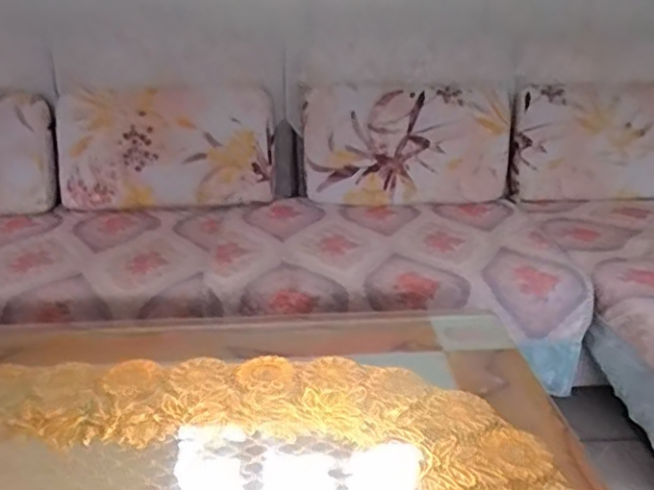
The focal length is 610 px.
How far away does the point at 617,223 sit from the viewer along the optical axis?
157.3cm

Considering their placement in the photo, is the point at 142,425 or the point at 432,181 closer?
the point at 142,425

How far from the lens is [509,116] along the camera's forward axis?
1.651 m

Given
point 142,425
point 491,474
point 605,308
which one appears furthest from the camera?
point 605,308

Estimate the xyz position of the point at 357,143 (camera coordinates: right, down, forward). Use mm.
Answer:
(82, -274, 1649)

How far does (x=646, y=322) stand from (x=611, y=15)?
96.3 cm

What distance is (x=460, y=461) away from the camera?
676mm

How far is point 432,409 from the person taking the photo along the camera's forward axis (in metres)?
0.756

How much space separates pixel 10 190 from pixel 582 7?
64.56 inches

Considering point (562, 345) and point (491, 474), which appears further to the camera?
point (562, 345)

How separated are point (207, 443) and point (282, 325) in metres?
0.290

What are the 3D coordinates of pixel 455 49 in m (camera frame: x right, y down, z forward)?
(0.341, -0.520, 1.621)

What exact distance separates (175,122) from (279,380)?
3.549 feet

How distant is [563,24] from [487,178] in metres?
0.507

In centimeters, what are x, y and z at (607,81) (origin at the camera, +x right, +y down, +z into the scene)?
(78.4, -45.8, 170.5)

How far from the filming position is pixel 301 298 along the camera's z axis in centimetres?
128.3

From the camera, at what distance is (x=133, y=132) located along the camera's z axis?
1.548 meters

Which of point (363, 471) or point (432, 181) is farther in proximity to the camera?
point (432, 181)

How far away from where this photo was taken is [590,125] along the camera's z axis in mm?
1725

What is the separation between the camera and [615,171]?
5.801ft

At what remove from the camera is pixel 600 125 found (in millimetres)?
1733

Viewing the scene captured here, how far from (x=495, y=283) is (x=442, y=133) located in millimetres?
531

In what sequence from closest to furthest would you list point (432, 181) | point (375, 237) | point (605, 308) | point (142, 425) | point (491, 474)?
point (491, 474)
point (142, 425)
point (605, 308)
point (375, 237)
point (432, 181)
